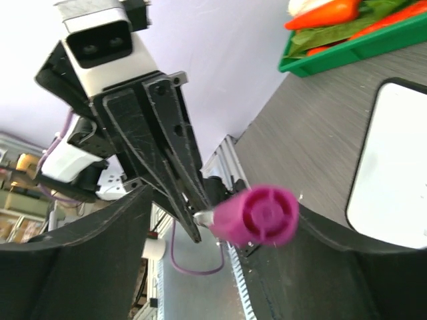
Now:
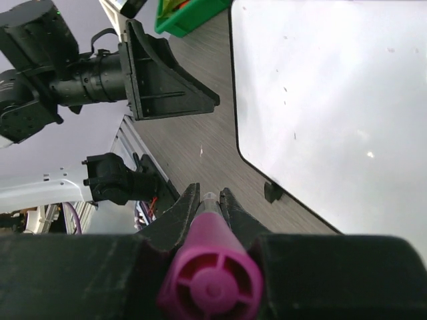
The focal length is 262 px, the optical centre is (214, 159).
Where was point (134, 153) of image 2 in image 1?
[231, 176]
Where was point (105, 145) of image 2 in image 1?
[204, 158]
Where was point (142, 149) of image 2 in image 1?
[238, 173]
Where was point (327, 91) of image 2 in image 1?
out of view
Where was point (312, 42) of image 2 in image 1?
out of view
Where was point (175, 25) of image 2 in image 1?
[300, 67]
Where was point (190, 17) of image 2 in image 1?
[317, 63]
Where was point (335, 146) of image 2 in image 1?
out of view
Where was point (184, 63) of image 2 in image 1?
[299, 104]
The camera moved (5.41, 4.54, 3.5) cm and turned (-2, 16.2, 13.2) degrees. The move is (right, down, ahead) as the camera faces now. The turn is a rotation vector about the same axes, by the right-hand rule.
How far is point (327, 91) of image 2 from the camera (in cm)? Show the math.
Same point in image 1: out of view, so can't triangulate
Depth by eye ≈ 20.3 cm
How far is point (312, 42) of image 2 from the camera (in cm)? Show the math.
Same point in image 1: out of view, so can't triangulate
Depth by eye ≈ 19.6 cm
